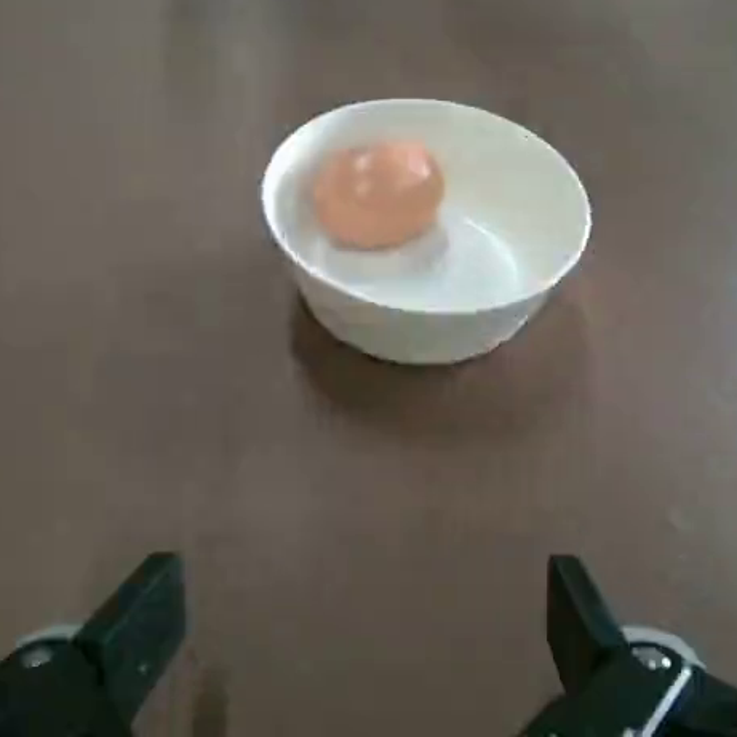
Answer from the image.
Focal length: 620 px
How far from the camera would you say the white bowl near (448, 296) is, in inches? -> The camera is 10.1 inches from the white bowl near (448, 296).
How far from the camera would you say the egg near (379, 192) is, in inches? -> The camera is 9.7 inches from the egg near (379, 192).
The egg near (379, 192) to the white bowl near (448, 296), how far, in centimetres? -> The distance is about 5.0 centimetres.
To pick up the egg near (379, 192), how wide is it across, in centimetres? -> Approximately 5.4 centimetres.
